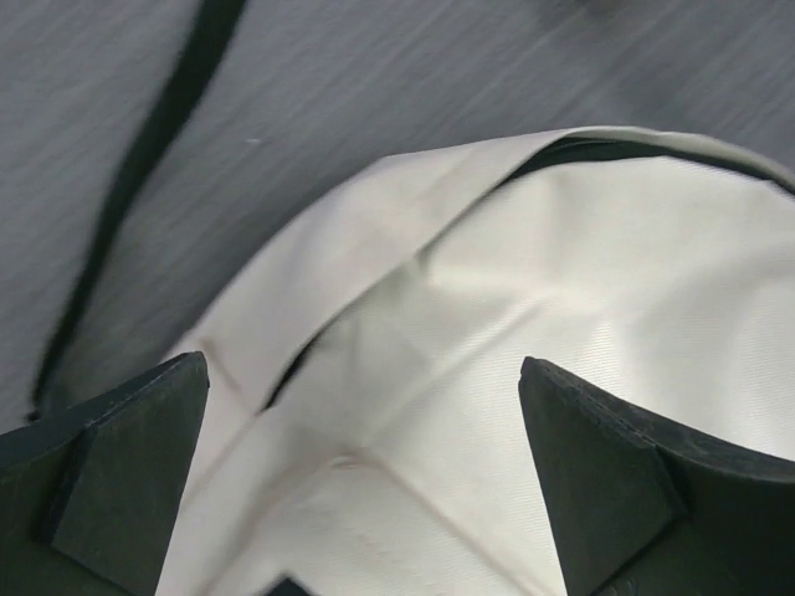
How much lateral travel brings the tool tip in line with the black strap seen at (142, 155)? No need to be exact. Write numbers in words.
Answer:
left by ten centimetres
In the left-right direction, how far is the cream fabric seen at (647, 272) from the fingers? No need to be exact. Write numbers in words.
Answer:
right by eleven centimetres
How far in the gripper's pointing direction does the cream fabric lie beyond the fingertips? No need to be exact. Write numbers in words.
Answer:
six centimetres
how far in front of the tool tip is the black strap seen at (142, 155), along the approach
No need to be exact. Write numbers in words.
Answer:
thirteen centimetres
